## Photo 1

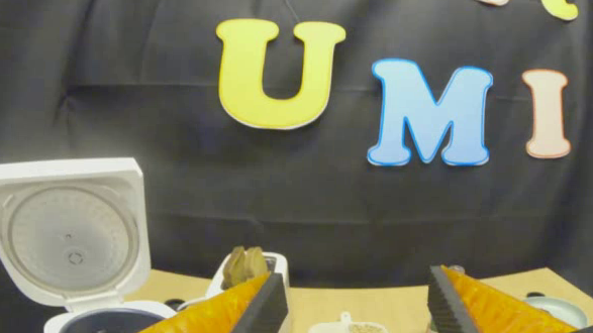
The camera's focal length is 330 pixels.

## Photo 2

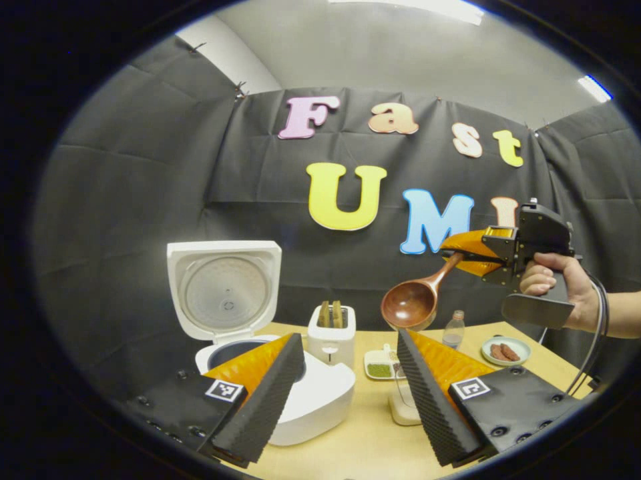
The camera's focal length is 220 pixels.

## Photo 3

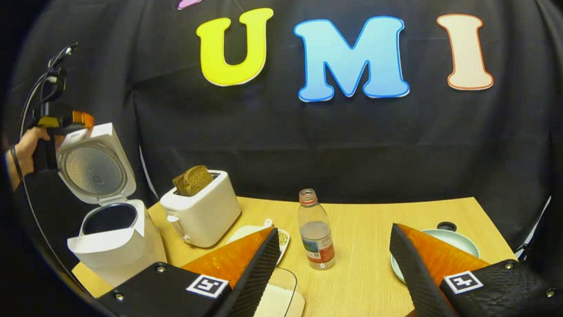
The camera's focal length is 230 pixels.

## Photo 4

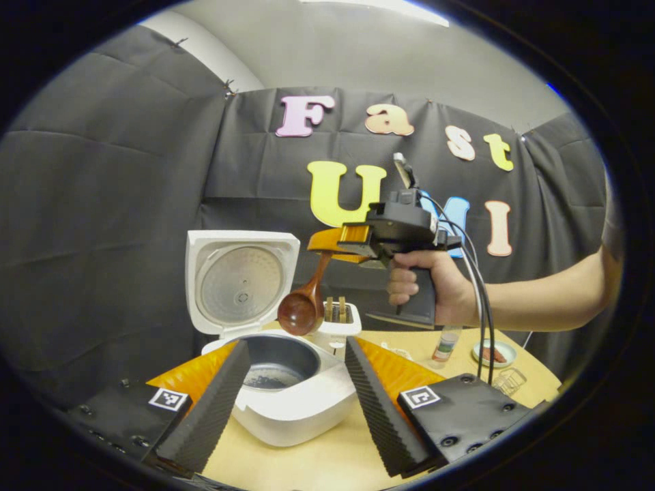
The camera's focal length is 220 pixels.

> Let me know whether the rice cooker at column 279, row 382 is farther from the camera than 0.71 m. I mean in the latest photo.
nope
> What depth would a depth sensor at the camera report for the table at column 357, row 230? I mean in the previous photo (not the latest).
About 0.512 m from the camera.
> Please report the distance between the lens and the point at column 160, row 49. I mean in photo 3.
0.761 m.
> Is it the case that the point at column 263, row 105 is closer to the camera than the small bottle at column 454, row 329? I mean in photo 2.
nope
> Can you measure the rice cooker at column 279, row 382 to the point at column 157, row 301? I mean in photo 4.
Straight line: 0.659 m.
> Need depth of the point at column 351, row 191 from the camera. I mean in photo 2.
It's 0.929 m away.
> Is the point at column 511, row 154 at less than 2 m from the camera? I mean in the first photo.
yep
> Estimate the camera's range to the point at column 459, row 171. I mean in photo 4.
It's about 0.931 m away.
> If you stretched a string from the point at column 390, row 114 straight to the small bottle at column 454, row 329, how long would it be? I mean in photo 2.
Approximately 1.143 m.
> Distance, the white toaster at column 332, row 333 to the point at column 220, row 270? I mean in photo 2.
That's roughly 0.356 m.
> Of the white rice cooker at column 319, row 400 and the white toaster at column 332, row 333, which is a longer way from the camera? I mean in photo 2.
I think the white toaster.
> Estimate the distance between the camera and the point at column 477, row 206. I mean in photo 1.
Around 0.854 m.
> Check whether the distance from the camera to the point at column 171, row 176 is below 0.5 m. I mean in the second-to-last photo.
nope
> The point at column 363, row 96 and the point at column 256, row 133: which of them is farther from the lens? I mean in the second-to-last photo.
The point at column 256, row 133 is further away.
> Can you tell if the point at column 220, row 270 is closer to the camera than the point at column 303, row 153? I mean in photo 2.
yep
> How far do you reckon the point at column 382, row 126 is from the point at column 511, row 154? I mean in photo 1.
Around 0.424 m.
